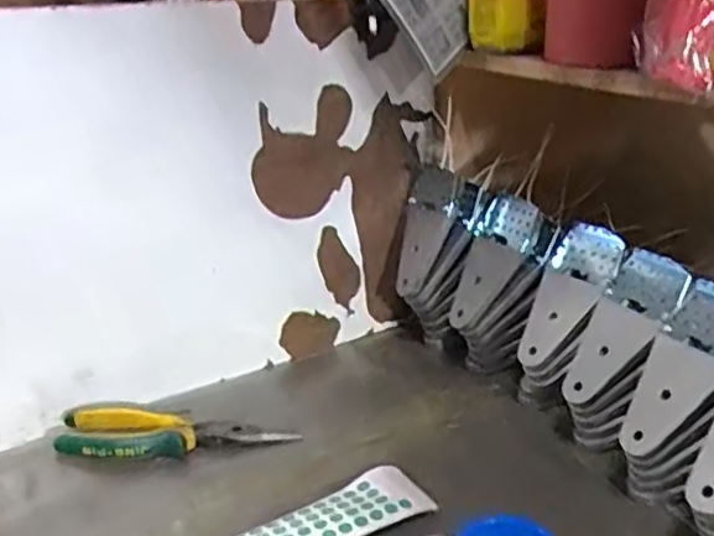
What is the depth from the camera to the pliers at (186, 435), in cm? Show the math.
Edge pixels: (56, 435), (300, 435)
Real size across the line of sight: about 20.9 cm
Size in pixels = 300 - 56 = 244 px
Focal length: about 730 px
Depth = focal length * real size / size in pixels = 730 * 20.9 / 244 = 62.5 cm
